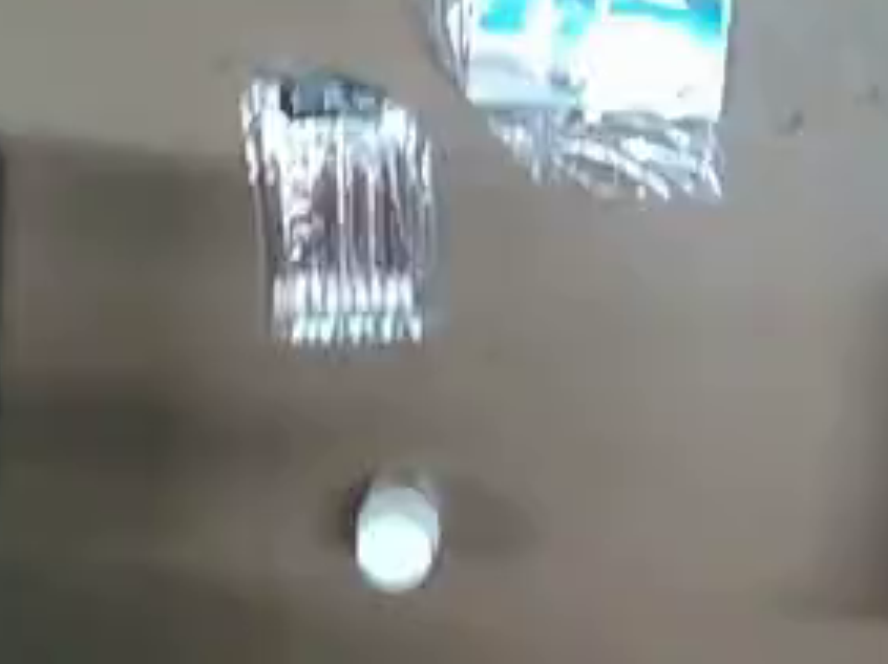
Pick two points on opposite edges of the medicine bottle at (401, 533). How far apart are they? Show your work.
Physical size ≈ 3.3 cm
Endpoints: (354, 533), (439, 533)
Size in the image = 439 - 354 = 85 px
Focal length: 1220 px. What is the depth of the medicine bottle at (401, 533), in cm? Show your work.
Distance = focal length × physical size / size in the image = 1220 × 3.3 / 85 = 47.4 cm
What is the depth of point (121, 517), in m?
0.528
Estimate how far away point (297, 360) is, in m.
0.511
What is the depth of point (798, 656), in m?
0.537
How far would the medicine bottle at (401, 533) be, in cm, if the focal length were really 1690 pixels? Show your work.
Distance = focal length × physical size / size in the image = 1690 × 3.3 / 85 = 65.6 cm
